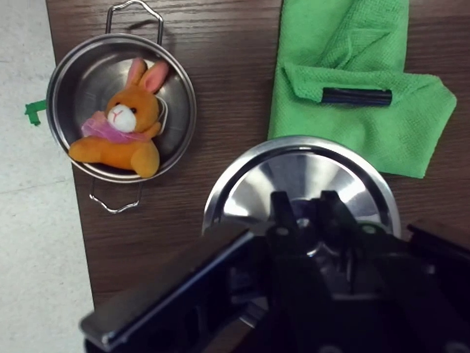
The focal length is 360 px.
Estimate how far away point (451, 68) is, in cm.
28.3
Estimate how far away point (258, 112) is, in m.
0.28
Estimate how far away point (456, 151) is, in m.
0.30
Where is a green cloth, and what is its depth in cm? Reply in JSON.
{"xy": [343, 38], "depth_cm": 25.0}
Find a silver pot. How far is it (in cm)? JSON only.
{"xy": [88, 79], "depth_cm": 25.9}
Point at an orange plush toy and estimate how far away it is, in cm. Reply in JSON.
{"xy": [116, 145], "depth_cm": 24.9}
